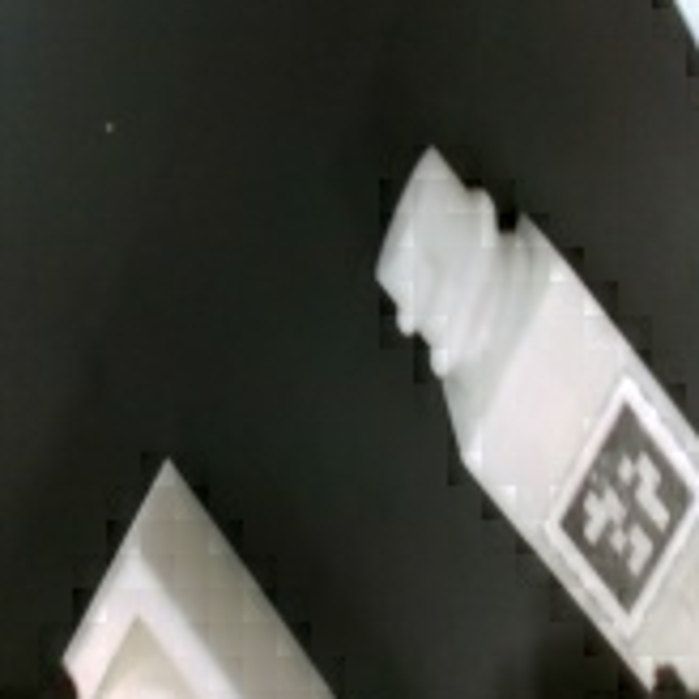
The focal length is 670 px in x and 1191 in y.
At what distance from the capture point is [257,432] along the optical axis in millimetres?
172

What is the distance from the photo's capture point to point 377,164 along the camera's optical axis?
0.162 metres

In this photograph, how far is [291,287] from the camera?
166mm

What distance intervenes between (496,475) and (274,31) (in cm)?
7.6

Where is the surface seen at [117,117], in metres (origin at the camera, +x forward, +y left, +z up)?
(0.159, 0.055, 0.031)

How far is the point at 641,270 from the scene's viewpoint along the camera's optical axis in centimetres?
16.7

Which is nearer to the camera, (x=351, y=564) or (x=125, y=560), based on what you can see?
(x=125, y=560)

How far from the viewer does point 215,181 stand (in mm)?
162

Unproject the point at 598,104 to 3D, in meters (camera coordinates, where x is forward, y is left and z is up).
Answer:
(0.161, -0.058, 0.032)

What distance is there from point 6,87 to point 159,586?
76 millimetres

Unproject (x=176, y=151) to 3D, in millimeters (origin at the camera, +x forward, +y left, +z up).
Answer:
(161, 41, 27)

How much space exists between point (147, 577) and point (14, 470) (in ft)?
0.171

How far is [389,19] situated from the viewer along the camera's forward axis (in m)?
0.157

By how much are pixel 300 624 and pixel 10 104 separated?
0.338 feet

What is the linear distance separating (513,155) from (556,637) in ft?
0.242

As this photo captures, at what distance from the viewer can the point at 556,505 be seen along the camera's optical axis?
144 mm

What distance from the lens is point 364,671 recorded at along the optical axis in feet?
0.600

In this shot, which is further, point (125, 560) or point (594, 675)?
point (594, 675)

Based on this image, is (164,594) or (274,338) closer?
(164,594)

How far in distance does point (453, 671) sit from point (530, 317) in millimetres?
68

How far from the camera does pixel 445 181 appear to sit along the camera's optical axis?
0.145 meters
